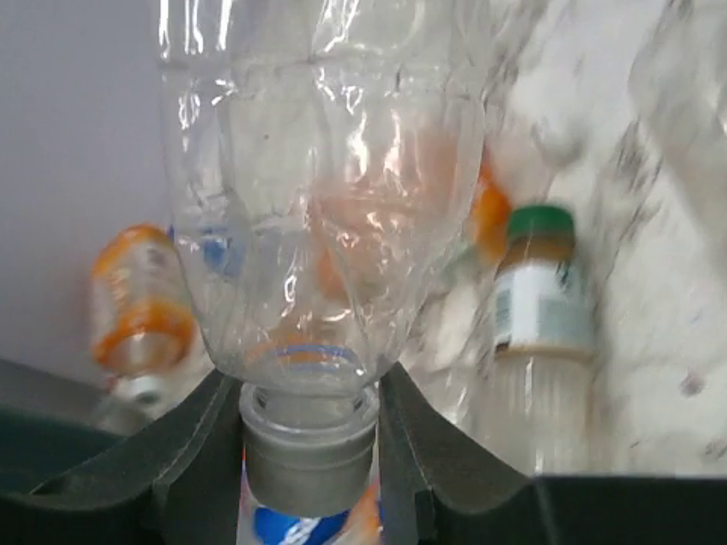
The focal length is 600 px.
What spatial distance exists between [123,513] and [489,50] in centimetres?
48.8

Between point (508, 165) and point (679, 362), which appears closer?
point (679, 362)

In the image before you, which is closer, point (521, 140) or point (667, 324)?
point (667, 324)

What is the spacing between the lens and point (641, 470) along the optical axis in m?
0.31

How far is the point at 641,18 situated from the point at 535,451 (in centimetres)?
29.8

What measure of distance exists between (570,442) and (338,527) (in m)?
0.16

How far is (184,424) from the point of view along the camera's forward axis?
9.8 cm

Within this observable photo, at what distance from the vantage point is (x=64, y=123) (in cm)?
62.0

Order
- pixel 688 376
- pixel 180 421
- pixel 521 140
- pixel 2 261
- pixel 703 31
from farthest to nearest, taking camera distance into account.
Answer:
1. pixel 2 261
2. pixel 521 140
3. pixel 703 31
4. pixel 688 376
5. pixel 180 421

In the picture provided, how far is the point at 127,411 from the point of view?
1.796 ft

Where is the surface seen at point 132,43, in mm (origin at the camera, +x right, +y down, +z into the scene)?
(-259, -257, 662)

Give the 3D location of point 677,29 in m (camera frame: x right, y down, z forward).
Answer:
(0.199, -0.154, 0.387)

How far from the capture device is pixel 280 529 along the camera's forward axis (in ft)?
1.24

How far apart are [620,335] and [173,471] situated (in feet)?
1.03

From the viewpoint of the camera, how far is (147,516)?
66mm

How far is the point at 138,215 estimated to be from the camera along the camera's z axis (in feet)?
2.26

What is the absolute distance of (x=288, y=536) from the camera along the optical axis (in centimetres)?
37.3

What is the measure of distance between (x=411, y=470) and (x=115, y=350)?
55.1 centimetres

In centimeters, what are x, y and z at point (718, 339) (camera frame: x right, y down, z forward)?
(18.3, 3.5, 31.0)

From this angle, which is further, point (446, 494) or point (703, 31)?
point (703, 31)

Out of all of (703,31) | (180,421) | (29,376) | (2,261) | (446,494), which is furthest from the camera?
(2,261)

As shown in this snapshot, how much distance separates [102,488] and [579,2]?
476mm

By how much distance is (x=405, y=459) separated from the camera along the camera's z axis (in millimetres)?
86
